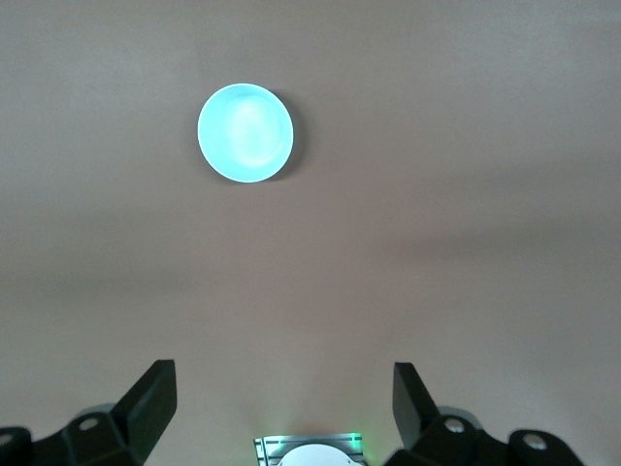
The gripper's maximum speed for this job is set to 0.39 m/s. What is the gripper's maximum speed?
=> 0.39 m/s
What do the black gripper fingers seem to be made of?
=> They seem to be made of black plastic or coated metal.
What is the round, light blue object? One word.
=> Bowl
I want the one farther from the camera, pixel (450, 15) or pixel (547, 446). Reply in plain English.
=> Checking pixel (450, 15) against pixel (547, 446), the farther from the camera turns out to be pixel (450, 15).
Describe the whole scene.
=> A light blue bowl sits on a plain greyish-beige surface, casting a soft shadow to its right. Two black gripper fingers reach in from the bottom corners, with a white rounded part and a greenish, shiny piece between them at the bottom edge.
